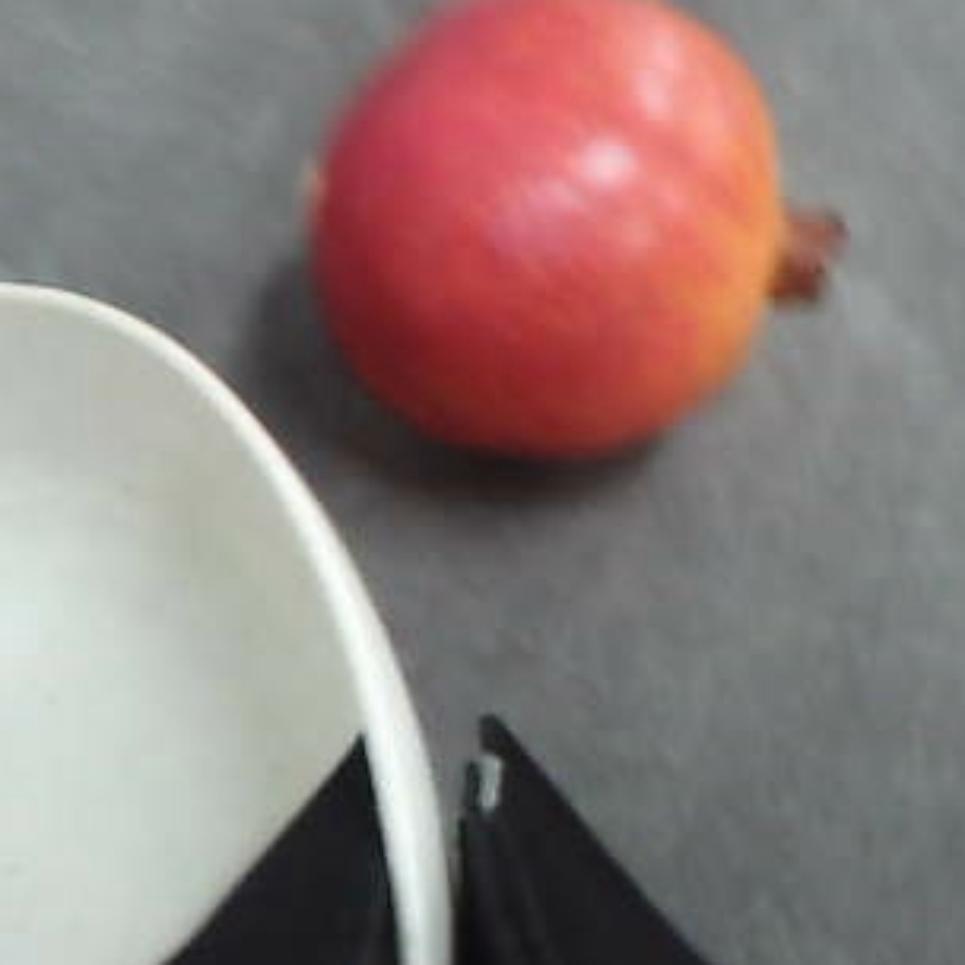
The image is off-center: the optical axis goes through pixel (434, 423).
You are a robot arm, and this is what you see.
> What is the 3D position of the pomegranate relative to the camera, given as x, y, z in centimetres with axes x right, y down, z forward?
1.9, -2.8, 22.0
